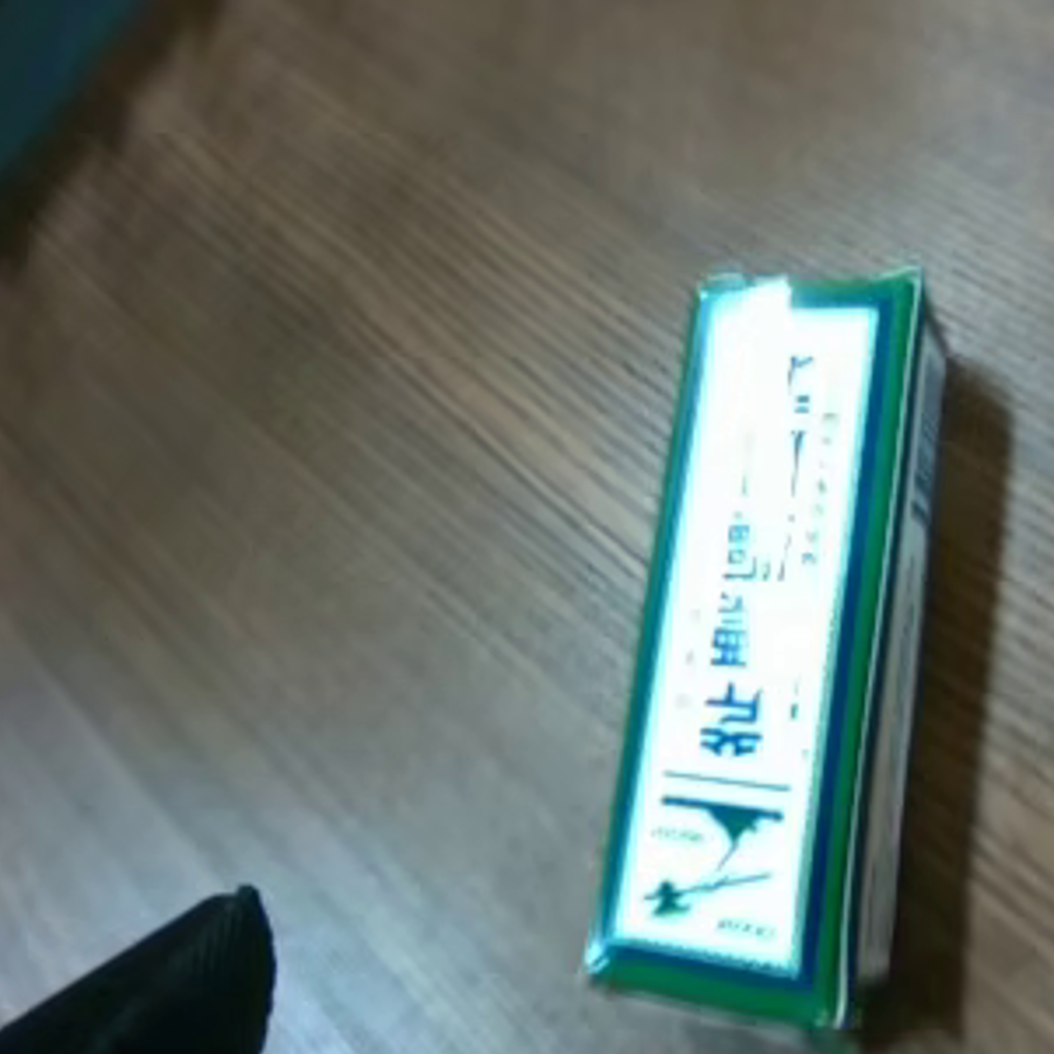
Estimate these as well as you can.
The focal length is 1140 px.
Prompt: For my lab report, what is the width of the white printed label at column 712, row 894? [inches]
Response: The white printed label at column 712, row 894: about 0.9 in.

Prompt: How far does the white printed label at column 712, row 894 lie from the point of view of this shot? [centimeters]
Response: 13.3 cm or so.

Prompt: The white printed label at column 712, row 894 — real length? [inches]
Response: I'd put the white printed label at column 712, row 894 at 3.2 in.

